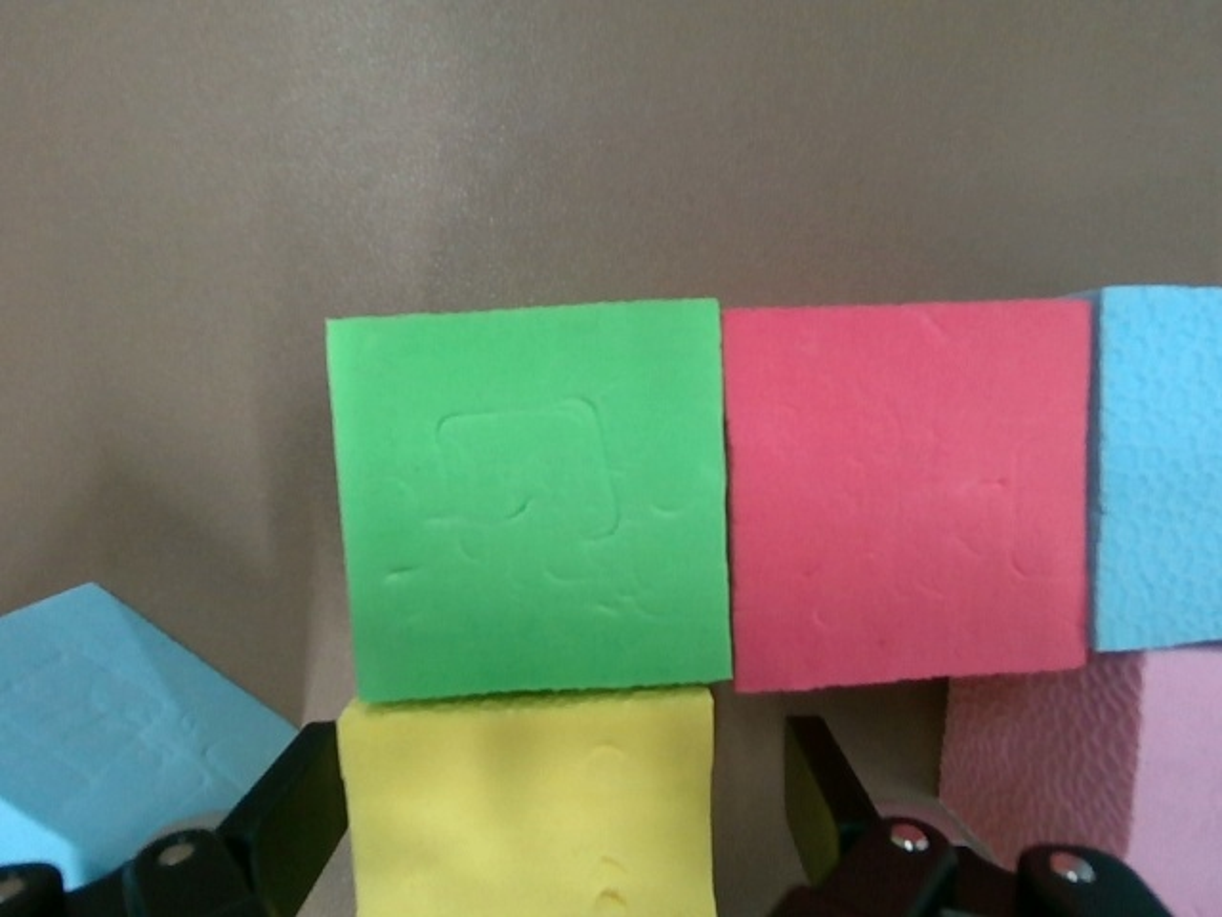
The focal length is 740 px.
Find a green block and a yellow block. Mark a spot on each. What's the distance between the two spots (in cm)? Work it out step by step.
Green block: at (531, 453), depth ≈ 11.4 cm
Yellow block: at (548, 803), depth ≈ 12.1 cm
Difference across the image ≈ 5.7 cm
Depth difference = 12.1 − 11.4 = 0.7 cm
Distance = √(difference across the image² + depth difference²) = √(5.7² + 0.7²) = 5.7 cm
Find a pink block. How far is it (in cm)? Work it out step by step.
Pixel: (909, 438)
Edge pixels: (906, 306), (916, 677)
Span in pixels = √((916 − 906)² + (677 − 306)²) = 371 px
Physical span ≈ 6.0 cm
Distance = focal length × physical span / span in pixels = 740 × 6.0 / 371 = 12.0 cm
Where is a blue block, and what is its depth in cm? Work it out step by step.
Pixel: (1156, 514)
Edge pixels: (1157, 287), (1157, 646)
Span in pixels = 646 − 287 = 359 px
Physical span ≈ 5.9 cm
Distance = focal length × physical span / span in pixels = 740 × 5.9 / 359 = 12.2 cm
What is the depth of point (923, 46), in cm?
17.2
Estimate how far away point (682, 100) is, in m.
0.170
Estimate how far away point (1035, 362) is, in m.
0.117
